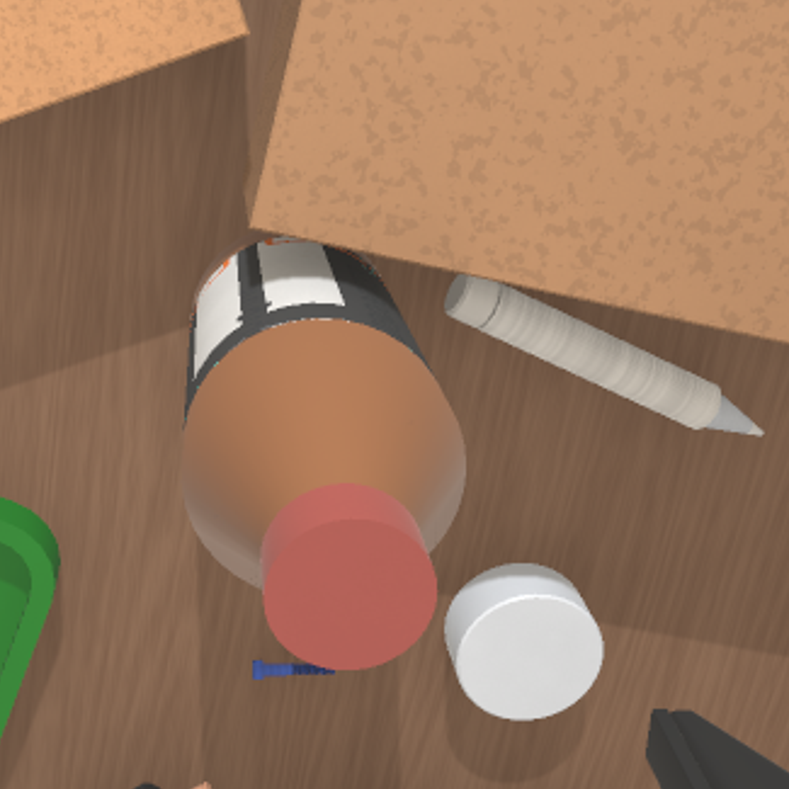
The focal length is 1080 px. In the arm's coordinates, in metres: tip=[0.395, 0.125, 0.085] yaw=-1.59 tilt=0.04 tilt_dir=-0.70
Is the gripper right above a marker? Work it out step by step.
Marker: pixel (593, 355)
Going straight down, the gripper lands at: (303, 611)
Offset right in the image ≈ 0.097 m
Offset up in the image ≈ -0.005 m, ignoring height (the point only appears above the landing spot because of the viewpoint)
Image right, in the arm's axes = (cos(yaw), sin(yaw)) = (cos(-1.59), sin(-1.59)) = (-0.019, -1.000)
Image up, in the arm's axes = (-sin(yaw), cos(yaw)) = (1.000, -0.019)
Move = offset right * image right + offset up * image up = 0.097 * (-0.019, -1.000) + (-0.005) * (1.000, -0.019) = (-0.007, -0.097) m
Goal = tip + move = (0.395, 0.125) + (-0.007, -0.097) = (0.388, 0.028) m
Distance to move = sqrt((-0.007)^2 + (-0.097)^2) = 0.097 m
Lined up (within 0.02 m)? 0.097 >= 0.02, so no
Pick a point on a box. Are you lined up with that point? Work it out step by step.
Box: pixel (646, 95)
Going straight down, the gripper lands at: (303, 611)
Offset right in the image ≈ 0.086 m
Offset up in the image ≈ 0.077 m
Image right, in the arm's axes = (cos(yaw), sin(yaw)) = (cos(-1.59), sin(-1.59)) = (-0.019, -1.000)
Image up, in the arm's axes = (-sin(yaw), cos(yaw)) = (1.000, -0.019)
Move = offset right * image right + offset up * image up = 0.086 * (-0.019, -1.000) + 0.077 * (1.000, -0.019) = (0.075, -0.087) m
Goal = tip + move = (0.395, 0.125) + (0.075, -0.087) = (0.470, 0.038) m
Distance to move = sqrt(0.075^2 + (-0.087)^2) = 0.115 m
Lined up (within 0.02 m)? 0.115 >= 0.02, so no
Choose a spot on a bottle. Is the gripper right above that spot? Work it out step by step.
Bottle: pixel (319, 447)
Going straight down, the gripper lands at: (303, 611)
Offset right in the image ≈ 0.005 m
Offset up in the image ≈ 0.020 m
Image right, in the arm's axes = (cos(yaw), sin(yaw)) = (cos(-1.59), sin(-1.59)) = (-0.019, -1.000)
Image up, in the arm's axes = (-sin(yaw), cos(yaw)) = (1.000, -0.019)
Move = offset right * image right + offset up * image up = 0.005 * (-0.019, -1.000) + 0.020 * (1.000, -0.019) = (0.020, -0.005) m
Goal = tip + move = (0.395, 0.125) + (0.020, -0.005) = (0.415, 0.120) m
Distance to move = sqrt(0.020^2 + (-0.005)^2) = 0.021 m
Lined up (within 0.02 m)? 0.021 >= 0.02, so no
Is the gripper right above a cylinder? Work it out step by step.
Cylinder: pixel (523, 642)
Going straight down, the gripper lands at: (303, 611)
Offset right in the image ≈ 0.081 m
Offset up in the image ≈ -0.100 m
Image right, in the arm's axes = (cos(yaw), sin(yaw)) = (cos(-1.59), sin(-1.59)) = (-0.019, -1.000)
Image up, in the arm's axes = (-sin(yaw), cos(yaw)) = (1.000, -0.019)
Move = offset right * image right + offset up * image up = 0.081 * (-0.019, -1.000) + (-0.100) * (1.000, -0.019) = (-0.102, -0.079) m
Goal = tip + move = (0.395, 0.125) + (-0.102, -0.079) = (0.293, 0.046) m
Distance to move = sqrt((-0.102)^2 + (-0.079)^2) = 0.129 m
Lined up (within 0.02 m)? 0.129 >= 0.02, so no
